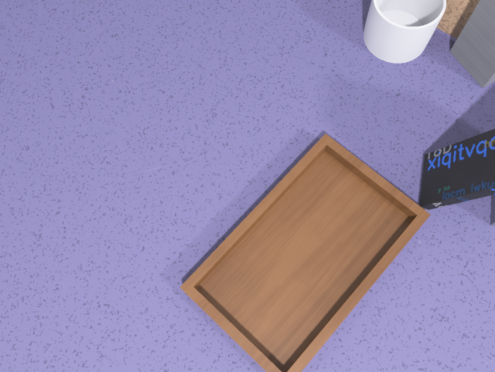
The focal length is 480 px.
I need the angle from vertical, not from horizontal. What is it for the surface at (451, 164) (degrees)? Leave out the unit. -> 28
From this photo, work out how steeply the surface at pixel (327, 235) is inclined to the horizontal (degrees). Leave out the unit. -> 0
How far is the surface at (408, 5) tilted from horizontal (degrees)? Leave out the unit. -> 88
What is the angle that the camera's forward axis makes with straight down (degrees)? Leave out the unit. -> 20
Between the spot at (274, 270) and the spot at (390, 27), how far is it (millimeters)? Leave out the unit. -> 234
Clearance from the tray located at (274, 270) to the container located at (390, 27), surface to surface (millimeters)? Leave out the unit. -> 105
